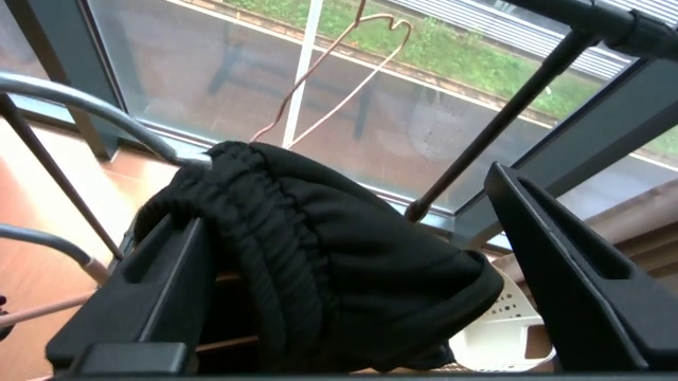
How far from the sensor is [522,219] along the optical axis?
4.81 inches

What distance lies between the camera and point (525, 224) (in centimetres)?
12.1

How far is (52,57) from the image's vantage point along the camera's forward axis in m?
0.536
